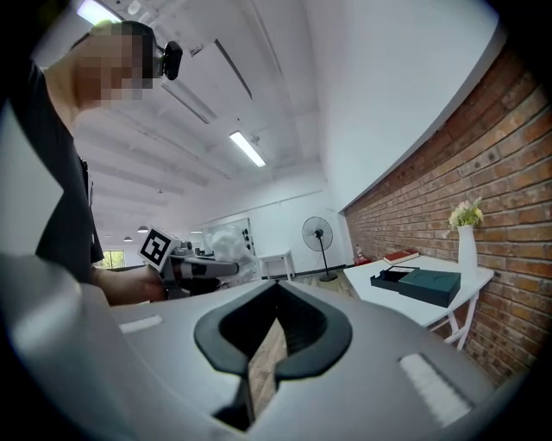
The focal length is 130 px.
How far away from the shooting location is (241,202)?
4.17 metres

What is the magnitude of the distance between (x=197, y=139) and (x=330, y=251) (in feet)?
13.72

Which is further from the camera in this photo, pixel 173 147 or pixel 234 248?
pixel 173 147

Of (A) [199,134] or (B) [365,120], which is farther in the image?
(A) [199,134]

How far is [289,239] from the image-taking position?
3.58 meters

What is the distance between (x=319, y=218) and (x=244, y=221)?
2327mm

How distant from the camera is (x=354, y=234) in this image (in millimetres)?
2520

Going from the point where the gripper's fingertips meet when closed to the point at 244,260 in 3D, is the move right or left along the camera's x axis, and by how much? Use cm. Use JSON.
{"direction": "left", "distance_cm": 6.3}

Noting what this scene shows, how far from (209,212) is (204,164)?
6.647 feet

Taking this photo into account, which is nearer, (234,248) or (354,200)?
(234,248)

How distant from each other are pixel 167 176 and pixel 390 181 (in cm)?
513.5

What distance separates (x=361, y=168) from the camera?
1181mm

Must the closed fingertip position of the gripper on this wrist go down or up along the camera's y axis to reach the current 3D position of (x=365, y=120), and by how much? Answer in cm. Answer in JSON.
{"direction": "up", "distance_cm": 84.6}

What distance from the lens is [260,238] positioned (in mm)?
3864

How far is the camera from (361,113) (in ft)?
2.57

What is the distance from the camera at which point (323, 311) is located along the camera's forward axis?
6.0 centimetres

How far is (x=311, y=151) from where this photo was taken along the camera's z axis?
3230 millimetres

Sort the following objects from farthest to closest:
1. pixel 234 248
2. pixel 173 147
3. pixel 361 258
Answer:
pixel 173 147 > pixel 361 258 > pixel 234 248

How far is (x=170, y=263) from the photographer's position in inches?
7.17

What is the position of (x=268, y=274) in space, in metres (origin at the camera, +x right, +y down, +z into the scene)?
(-0.276, 1.616, 3.546)

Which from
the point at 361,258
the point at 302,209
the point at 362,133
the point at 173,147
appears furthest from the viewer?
the point at 302,209

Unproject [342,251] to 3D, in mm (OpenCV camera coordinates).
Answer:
(1668, 854, 3105)

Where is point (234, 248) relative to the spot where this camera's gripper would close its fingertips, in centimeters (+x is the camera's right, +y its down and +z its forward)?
(-8.3, 0.9, 14.6)

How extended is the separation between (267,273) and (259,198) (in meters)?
2.26

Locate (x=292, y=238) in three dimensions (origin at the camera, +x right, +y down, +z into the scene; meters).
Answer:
(0.402, 0.556, 3.554)

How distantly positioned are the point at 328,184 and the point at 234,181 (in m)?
3.08

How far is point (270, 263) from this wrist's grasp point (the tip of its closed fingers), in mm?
3656
